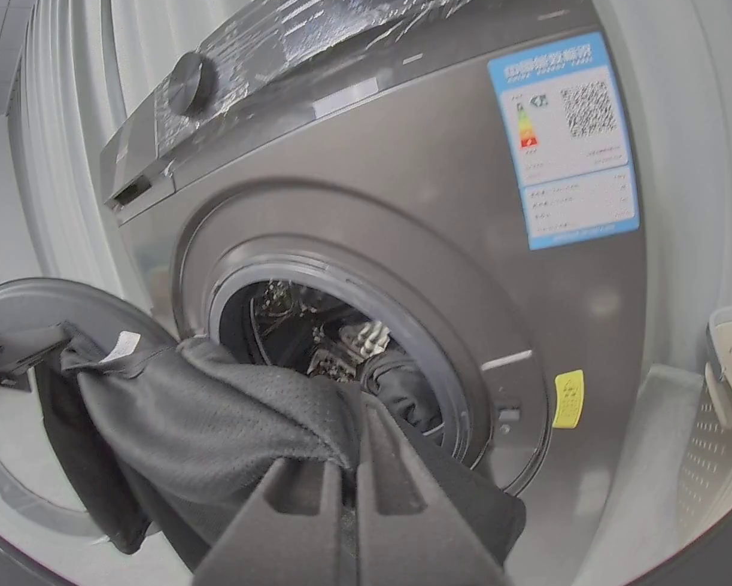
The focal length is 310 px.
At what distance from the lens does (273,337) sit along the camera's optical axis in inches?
24.04

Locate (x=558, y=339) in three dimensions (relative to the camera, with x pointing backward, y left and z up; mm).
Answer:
(-193, -127, -35)

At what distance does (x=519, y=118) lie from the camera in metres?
0.143

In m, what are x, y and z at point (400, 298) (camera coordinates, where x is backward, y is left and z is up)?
(-0.239, -0.026, -0.005)

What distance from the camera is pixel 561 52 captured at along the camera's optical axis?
11.8 centimetres

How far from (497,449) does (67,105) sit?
1866 millimetres

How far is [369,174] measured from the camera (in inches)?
7.62

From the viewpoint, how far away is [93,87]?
838mm

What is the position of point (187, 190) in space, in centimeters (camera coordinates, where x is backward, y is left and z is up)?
(-27.1, 18.0, 9.8)

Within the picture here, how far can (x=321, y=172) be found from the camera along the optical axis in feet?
0.675

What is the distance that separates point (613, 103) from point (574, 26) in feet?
0.151

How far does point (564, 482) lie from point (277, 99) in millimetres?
403

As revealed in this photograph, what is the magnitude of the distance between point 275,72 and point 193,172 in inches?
5.47

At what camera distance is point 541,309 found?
0.189 m

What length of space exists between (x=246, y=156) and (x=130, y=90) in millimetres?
1190

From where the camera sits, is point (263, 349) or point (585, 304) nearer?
point (585, 304)

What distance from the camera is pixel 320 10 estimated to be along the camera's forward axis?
146 millimetres

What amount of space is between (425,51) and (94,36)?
1627 millimetres

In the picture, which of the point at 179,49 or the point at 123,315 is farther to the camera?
the point at 179,49

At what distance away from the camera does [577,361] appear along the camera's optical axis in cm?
19.3

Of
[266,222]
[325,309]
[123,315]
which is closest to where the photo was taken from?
[266,222]

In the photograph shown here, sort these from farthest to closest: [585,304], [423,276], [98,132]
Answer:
[98,132] → [423,276] → [585,304]

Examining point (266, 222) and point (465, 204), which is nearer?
point (465, 204)
